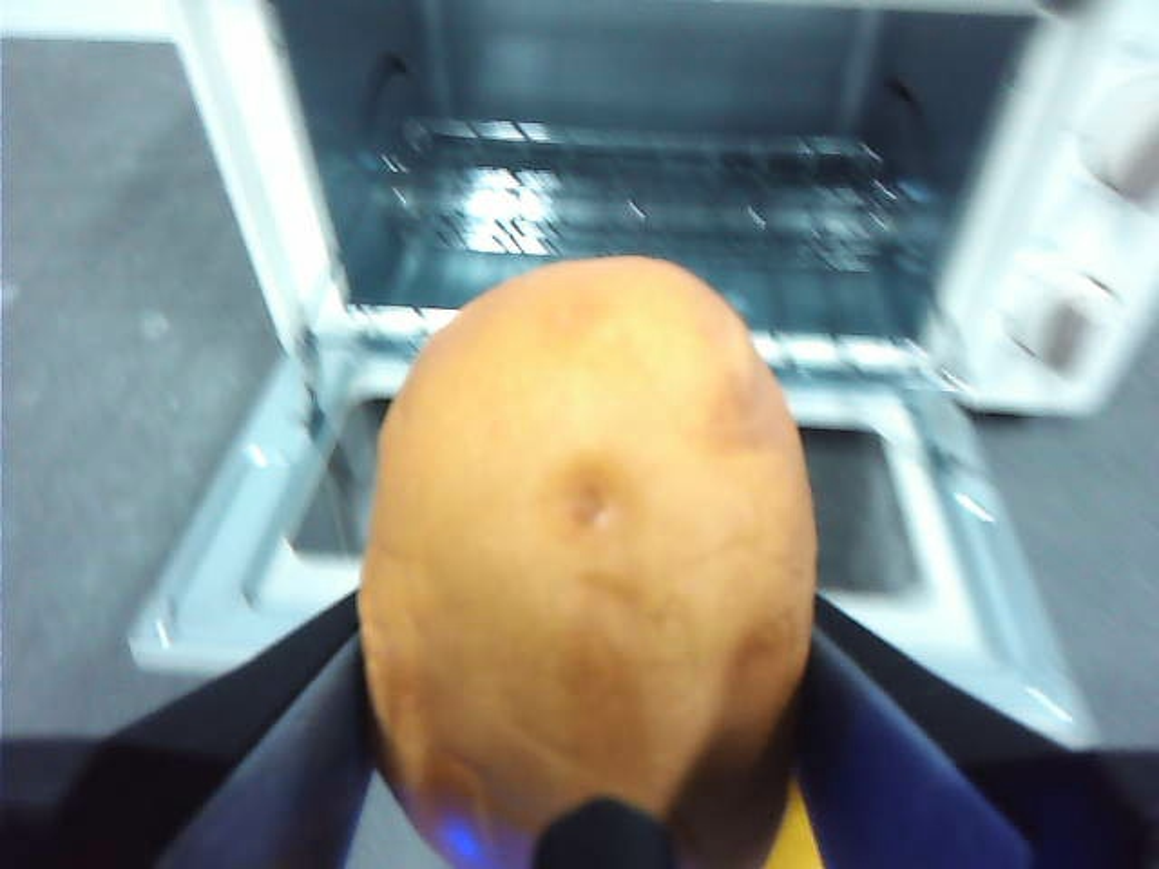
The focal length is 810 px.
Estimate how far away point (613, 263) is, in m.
0.096
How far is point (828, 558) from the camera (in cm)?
34.3
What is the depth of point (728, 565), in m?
0.084
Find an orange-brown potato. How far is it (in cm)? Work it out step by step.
Location: (585, 601)
Edge pixels: (586, 261), (586, 797)
Size in the image = 797 - 261 = 536 px
Actual size ≈ 5.8 cm
Depth = focal length * actual size / size in the image = 810 * 5.8 / 536 = 8.8 cm
